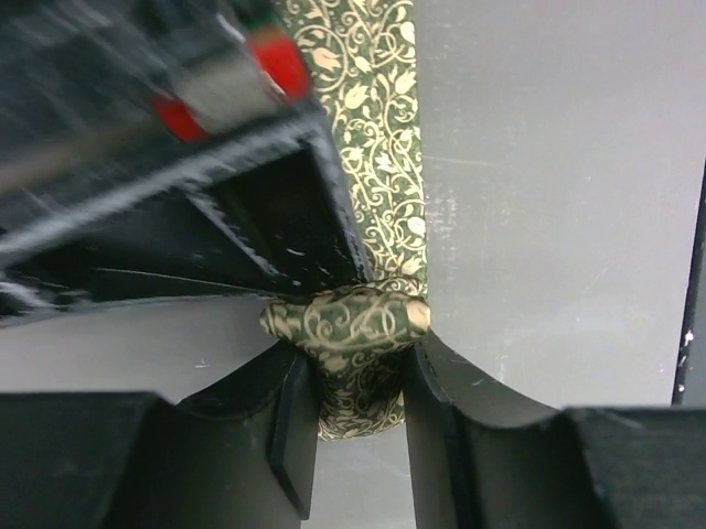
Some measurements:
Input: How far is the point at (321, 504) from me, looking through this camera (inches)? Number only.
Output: 6.8
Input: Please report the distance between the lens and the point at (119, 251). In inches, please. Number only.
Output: 3.3
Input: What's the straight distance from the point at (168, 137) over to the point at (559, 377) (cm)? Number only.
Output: 16.2
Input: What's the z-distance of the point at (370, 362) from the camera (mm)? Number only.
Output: 116
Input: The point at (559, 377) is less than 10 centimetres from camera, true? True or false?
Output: false
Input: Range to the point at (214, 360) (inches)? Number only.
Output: 6.2
